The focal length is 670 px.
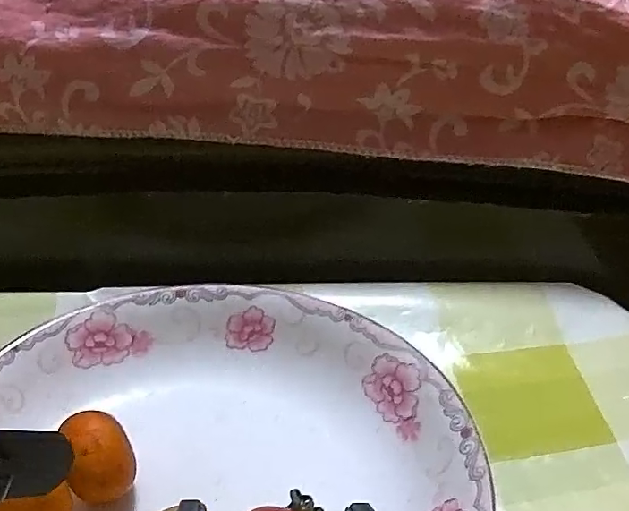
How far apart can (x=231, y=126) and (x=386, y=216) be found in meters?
0.078

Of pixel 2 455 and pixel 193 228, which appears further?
pixel 193 228

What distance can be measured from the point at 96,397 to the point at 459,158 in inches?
7.17

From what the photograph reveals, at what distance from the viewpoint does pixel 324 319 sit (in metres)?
0.244

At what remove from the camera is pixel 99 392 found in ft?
0.769

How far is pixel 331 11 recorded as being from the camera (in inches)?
10.44

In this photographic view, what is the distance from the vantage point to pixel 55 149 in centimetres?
29.3

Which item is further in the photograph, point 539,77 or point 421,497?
point 539,77

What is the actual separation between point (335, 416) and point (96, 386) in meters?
0.090

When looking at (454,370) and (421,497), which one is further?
(454,370)

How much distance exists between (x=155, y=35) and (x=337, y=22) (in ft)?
0.249

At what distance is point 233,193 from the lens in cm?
28.3

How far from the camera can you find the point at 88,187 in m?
0.285

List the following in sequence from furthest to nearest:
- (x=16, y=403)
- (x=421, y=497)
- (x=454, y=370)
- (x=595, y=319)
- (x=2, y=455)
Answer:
(x=595, y=319) > (x=454, y=370) > (x=16, y=403) > (x=421, y=497) > (x=2, y=455)

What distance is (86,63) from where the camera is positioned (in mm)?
266

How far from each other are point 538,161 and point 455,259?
59 millimetres

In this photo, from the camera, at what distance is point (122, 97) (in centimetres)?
27.4

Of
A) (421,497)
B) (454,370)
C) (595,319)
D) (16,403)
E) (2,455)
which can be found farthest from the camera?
(595,319)

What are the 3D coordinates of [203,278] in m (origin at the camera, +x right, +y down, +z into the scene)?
(-0.050, 0.010, 0.300)

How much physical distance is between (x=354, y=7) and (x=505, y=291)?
14.3 cm

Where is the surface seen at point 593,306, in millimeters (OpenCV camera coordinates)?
(132, 21, 293)

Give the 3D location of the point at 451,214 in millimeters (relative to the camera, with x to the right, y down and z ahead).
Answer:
(61, -19, 291)

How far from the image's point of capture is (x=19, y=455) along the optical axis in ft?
0.484
